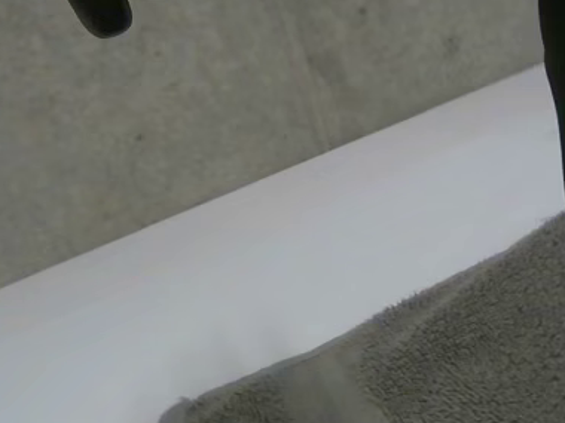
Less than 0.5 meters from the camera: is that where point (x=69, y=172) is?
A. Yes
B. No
B
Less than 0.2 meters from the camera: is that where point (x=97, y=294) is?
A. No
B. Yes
A
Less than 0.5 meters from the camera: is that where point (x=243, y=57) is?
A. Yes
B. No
B
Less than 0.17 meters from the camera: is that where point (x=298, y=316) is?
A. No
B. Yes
A
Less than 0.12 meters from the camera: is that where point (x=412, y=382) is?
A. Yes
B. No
B
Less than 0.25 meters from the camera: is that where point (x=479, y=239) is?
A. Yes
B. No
B
